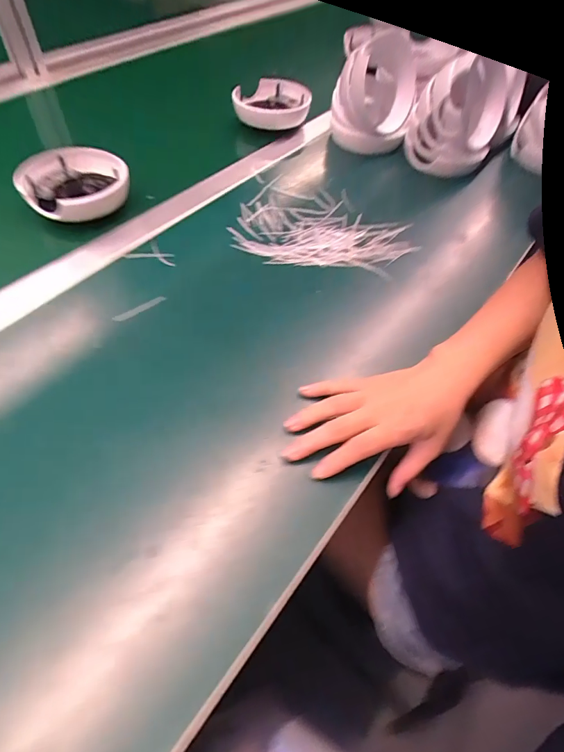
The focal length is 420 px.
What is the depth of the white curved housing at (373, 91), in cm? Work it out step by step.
Endpoints: (395, 27), (356, 153)
Real span ≈ 19.9 cm
Span in pixels = √((395 − 356)² + (153 − 27)²) = 132 px
Depth = focal length × real span / span in pixels = 420 × 19.9 / 132 = 63.3 cm
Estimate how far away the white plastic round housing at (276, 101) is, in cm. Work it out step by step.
Endpoints: (231, 99), (312, 99)
Real span ≈ 13.2 cm
Span in pixels = 312 − 231 = 81 px
Depth = focal length × real span / span in pixels = 420 × 13.2 / 81 = 68.4 cm
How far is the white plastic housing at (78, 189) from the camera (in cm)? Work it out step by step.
Endpoints: (14, 187), (130, 178)
Real span ≈ 13.7 cm
Span in pixels = √((130 − 14)² + (187 − 178)²) = 116 px
Depth = focal length × real span / span in pixels = 420 × 13.7 / 116 = 49.6 cm
